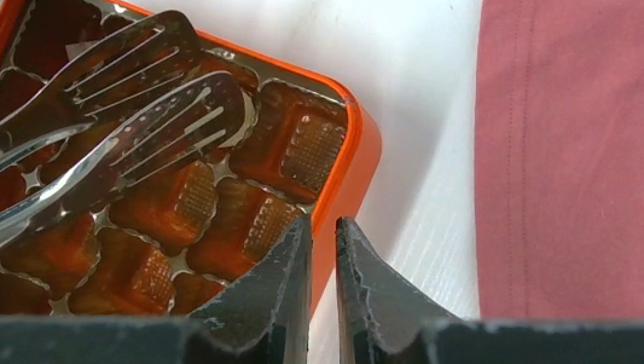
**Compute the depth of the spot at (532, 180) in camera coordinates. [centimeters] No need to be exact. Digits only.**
23

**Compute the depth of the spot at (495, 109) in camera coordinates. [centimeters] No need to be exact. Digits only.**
24

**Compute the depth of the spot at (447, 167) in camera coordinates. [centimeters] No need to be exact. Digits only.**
24

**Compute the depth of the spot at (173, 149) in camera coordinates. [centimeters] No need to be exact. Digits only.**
19

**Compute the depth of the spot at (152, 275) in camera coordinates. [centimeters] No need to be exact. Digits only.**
25

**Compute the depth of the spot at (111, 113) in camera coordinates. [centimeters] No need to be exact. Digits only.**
21

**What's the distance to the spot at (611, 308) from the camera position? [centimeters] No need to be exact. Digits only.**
22

